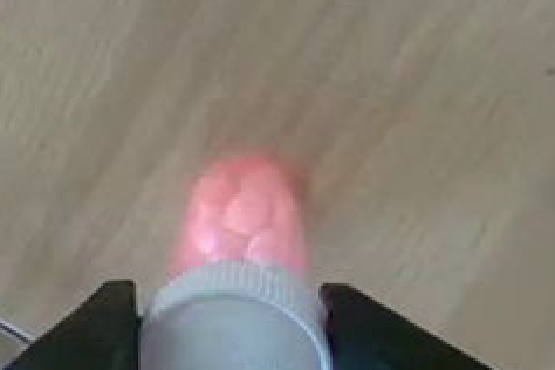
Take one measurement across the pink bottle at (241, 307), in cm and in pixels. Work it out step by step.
Actual span ~ 2.2 cm
Edges: (151, 307), (324, 307)
Apparent span = 324 - 151 = 173 px
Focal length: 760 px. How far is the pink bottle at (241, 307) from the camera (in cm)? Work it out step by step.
Distance from the camera = focal length * actual span / apparent span = 760 * 2.2 / 173 = 9.7 cm
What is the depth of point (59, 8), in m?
0.153
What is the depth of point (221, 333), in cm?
9.4
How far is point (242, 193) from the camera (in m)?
0.142
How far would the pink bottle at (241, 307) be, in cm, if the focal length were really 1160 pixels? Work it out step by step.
Distance from the camera = focal length * actual span / apparent span = 1160 * 2.2 / 173 = 14.8 cm
